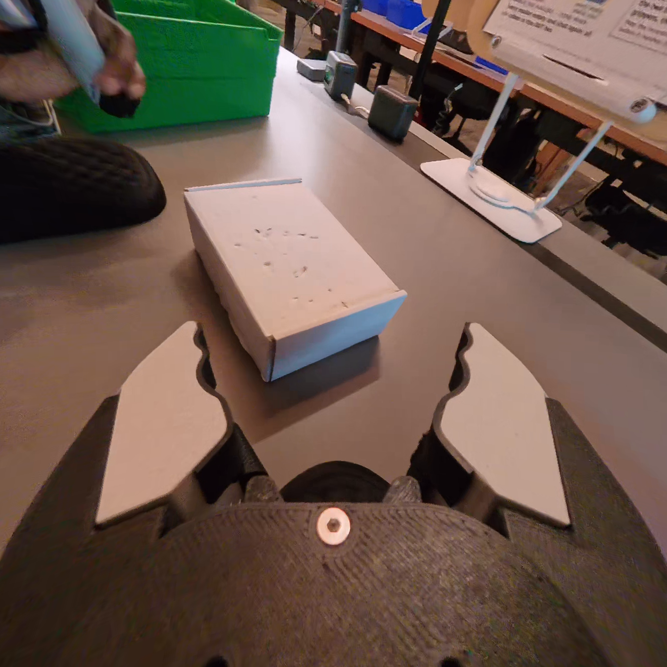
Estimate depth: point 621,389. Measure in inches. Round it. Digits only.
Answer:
11
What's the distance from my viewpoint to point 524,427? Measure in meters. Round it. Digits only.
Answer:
0.07
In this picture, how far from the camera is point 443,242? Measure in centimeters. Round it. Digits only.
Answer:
36
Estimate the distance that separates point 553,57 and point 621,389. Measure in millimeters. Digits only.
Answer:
397
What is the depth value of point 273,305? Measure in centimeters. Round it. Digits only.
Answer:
17
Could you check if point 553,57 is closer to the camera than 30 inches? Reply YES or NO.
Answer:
YES.
